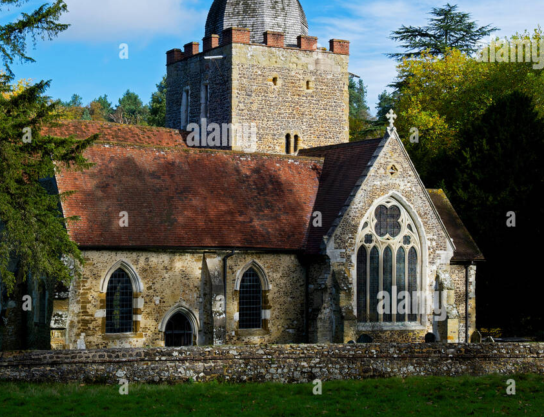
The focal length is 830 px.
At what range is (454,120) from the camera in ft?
152

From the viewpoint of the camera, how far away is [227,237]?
25.7 meters

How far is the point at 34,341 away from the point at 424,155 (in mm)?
25071

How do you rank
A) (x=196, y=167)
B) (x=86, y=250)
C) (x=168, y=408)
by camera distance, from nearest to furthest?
(x=168, y=408) → (x=86, y=250) → (x=196, y=167)

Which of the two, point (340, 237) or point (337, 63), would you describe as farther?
point (337, 63)

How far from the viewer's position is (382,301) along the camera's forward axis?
27.5m

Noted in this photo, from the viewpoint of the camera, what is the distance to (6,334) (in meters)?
25.1

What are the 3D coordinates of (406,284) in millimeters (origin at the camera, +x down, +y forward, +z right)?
(2498, 27973, 4453)

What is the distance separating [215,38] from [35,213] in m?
22.2

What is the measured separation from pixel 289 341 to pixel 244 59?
56.4 feet

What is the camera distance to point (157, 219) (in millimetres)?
25306

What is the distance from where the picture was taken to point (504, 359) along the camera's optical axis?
2085 centimetres

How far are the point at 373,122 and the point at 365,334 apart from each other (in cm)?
3219

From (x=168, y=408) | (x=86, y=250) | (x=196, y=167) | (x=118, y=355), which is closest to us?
(x=168, y=408)

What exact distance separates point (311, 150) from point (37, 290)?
42.7 ft

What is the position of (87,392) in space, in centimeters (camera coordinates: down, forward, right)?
(355, 1599, -356)

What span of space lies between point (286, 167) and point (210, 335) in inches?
303

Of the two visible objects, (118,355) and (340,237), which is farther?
(340,237)

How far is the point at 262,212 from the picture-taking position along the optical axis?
1081 inches

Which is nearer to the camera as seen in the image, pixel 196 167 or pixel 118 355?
pixel 118 355

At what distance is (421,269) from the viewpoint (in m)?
28.4

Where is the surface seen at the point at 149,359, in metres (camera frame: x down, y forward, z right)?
(3.18, 17.61, -2.60)

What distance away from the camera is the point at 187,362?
17865mm
